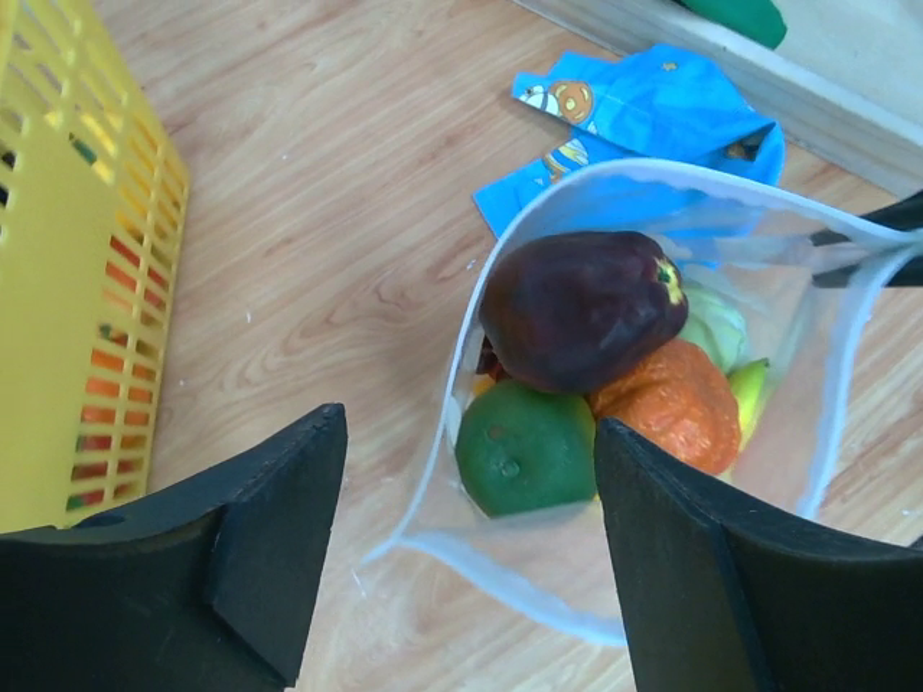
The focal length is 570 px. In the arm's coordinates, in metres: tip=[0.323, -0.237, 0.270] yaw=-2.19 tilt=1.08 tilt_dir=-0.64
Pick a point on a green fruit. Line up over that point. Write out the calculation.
Green fruit: pixel (524, 447)
Going straight down, the gripper lands at: (460, 442)
Gap right in the image ≈ 0.028 m
Gap up in the image ≈ -0.002 m
Image right, in the arm's axes = (cos(yaw), sin(yaw)) = (cos(-2.19), sin(-2.19)) = (-0.580, -0.814)
Image up, in the arm's axes = (-sin(yaw), cos(yaw)) = (0.814, -0.580)
Move = gap right × image right + gap up × image up = 0.028 × (-0.580, -0.814) + (-0.002) × (0.814, -0.580) = (-0.018, -0.022) m
New position = tip + move = (0.323, -0.237) + (-0.018, -0.022) = (0.305, -0.259) m
Distance to move = √((-0.018)² + (-0.022)²) = 0.028 m
Lined up before moving (within 0.02 m)? 0.028 ≥ 0.02, so no
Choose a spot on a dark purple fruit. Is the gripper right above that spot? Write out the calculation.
Dark purple fruit: pixel (581, 303)
Going straight down, the gripper lands at: (460, 442)
Gap right in the image ≈ 0.045 m
Gap up in the image ≈ 0.052 m
Image right, in the arm's axes = (cos(yaw), sin(yaw)) = (cos(-2.19), sin(-2.19)) = (-0.580, -0.814)
Image up, in the arm's axes = (-sin(yaw), cos(yaw)) = (0.814, -0.580)
Move = gap right × image right + gap up × image up = 0.045 × (-0.580, -0.814) + 0.052 × (0.814, -0.580) = (0.016, -0.067) m
New position = tip + move = (0.323, -0.237) + (0.016, -0.067) = (0.339, -0.304) m
Distance to move = √(0.016² + (-0.067)²) = 0.069 m
Lined up (within 0.02 m)? 0.069 ≥ 0.02, so no
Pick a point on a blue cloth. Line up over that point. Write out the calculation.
Blue cloth: pixel (661, 101)
Going straight down, the gripper lands at: (460, 442)
Gap right in the image ≈ 0.133 m
Gap up in the image ≈ 0.240 m
Image right, in the arm's axes = (cos(yaw), sin(yaw)) = (cos(-2.19), sin(-2.19)) = (-0.580, -0.814)
Image up, in the arm's axes = (-sin(yaw), cos(yaw)) = (0.814, -0.580)
Move = gap right × image right + gap up × image up = 0.133 × (-0.580, -0.814) + 0.240 × (0.814, -0.580) = (0.118, -0.247) m
New position = tip + move = (0.323, -0.237) + (0.118, -0.247) = (0.441, -0.484) m
Distance to move = √(0.118² + (-0.247)²) = 0.274 m
Lined up before moving (within 0.02 m)? 0.274 ≥ 0.02, so no
